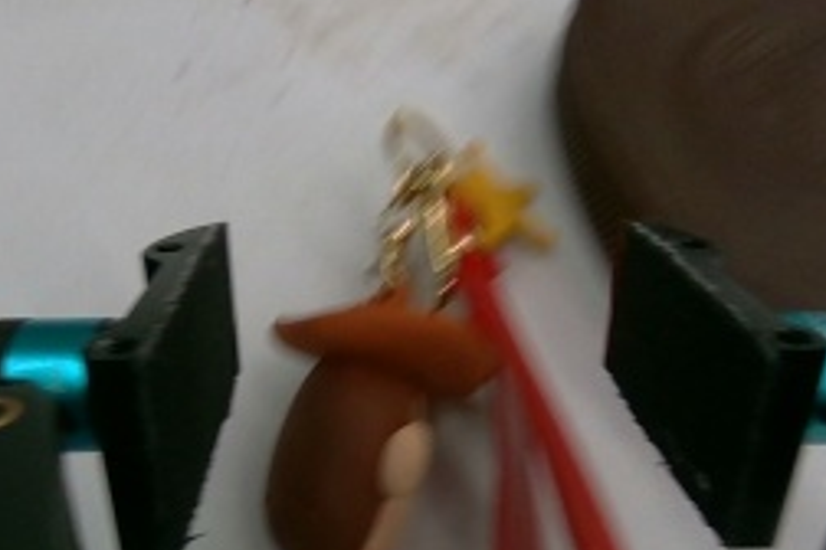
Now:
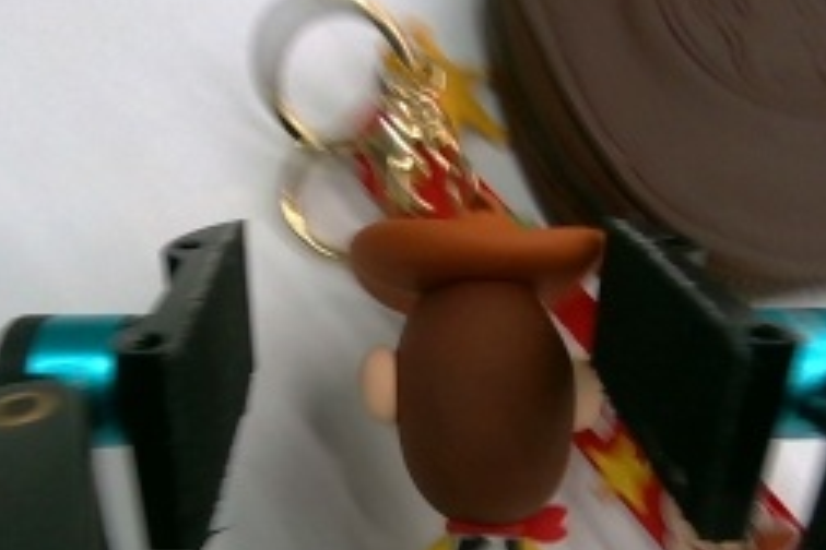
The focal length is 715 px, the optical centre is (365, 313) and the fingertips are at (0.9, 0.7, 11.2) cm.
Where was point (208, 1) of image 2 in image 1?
[287, 122]
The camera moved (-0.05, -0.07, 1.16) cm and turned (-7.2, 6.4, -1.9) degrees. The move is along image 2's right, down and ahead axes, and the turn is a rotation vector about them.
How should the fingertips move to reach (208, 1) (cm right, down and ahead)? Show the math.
Same point in image 1: (287, 122)
Lens distortion: small, but the parallax is too slight for a reliable depth
Estimated depth ≈ 17.2 cm
Right of the camera = (x − centre x) × depth ÷ focal length = (208 − 365) × 17.2 ÷ 715 = -3.8 cm
Down from the camera = (y − centre y) × depth ÷ focal length = (1 − 313) × 17.2 ÷ 715 = -7.5 cm
From the fingertips = (right, down, depth) − fingertips = (-3.8, -7.5, 17.2) − (0.9, 0.7, 11.2) = (-4.7, -8.2, 6.0) cm
Would the fingertips close on that exact spot? no
